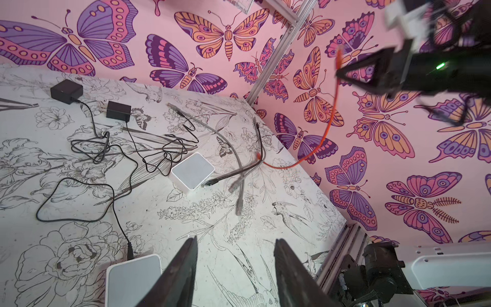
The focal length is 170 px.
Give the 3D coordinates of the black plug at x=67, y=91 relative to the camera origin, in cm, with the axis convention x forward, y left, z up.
(37.8, 36.9, 12.1)
